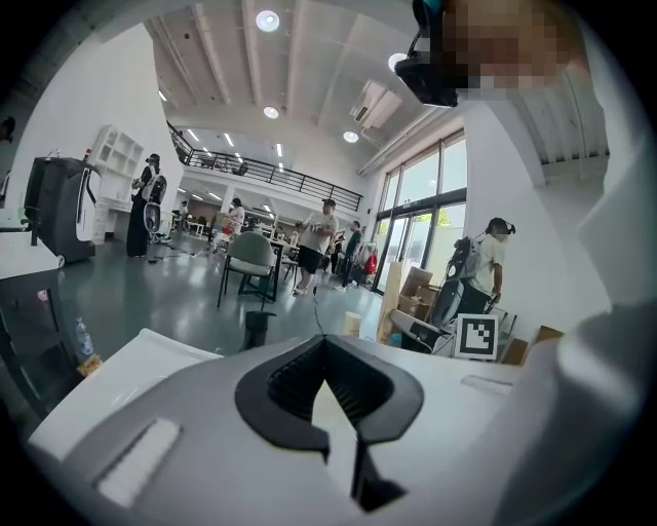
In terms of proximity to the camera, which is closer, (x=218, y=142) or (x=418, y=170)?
(x=418, y=170)

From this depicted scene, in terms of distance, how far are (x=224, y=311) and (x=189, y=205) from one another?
7213 millimetres

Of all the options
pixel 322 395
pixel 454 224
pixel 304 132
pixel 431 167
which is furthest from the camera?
pixel 304 132

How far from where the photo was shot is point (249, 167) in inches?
230.22

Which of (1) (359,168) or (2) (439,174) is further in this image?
(1) (359,168)

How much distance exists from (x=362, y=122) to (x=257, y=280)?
18.511ft

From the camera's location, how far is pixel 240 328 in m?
1.16

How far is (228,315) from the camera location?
1.27 m

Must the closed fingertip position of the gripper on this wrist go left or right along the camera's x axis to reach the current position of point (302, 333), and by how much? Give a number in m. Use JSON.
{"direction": "left", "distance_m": 0.205}

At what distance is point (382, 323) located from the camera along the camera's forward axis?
29.7 centimetres

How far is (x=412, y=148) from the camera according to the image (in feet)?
12.35

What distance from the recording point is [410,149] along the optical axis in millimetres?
3833

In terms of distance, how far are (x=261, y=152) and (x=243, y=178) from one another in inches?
95.41

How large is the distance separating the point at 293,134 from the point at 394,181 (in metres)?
4.64

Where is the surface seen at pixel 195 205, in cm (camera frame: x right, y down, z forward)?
(-568.4, -239.5, 559.6)

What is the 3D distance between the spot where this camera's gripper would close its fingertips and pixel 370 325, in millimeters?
2188

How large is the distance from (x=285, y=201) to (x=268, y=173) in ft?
5.27

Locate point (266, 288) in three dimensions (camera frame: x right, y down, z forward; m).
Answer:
(-0.765, 0.385, 2.010)

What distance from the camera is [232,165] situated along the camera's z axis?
214.69 inches

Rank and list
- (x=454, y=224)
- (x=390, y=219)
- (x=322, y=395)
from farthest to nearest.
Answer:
(x=390, y=219) → (x=454, y=224) → (x=322, y=395)

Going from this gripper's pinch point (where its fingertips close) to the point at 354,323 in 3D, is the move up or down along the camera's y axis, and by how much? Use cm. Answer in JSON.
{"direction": "down", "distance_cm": 10.4}

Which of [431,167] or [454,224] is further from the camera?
[431,167]

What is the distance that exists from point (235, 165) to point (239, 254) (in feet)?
20.59

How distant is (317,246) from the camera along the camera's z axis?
2388 mm

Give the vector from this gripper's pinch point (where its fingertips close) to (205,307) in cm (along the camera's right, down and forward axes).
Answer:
(-113.4, 41.0, 114.5)

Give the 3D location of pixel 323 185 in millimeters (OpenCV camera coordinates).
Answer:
(30, -3115, 6158)

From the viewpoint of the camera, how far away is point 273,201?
6228 millimetres
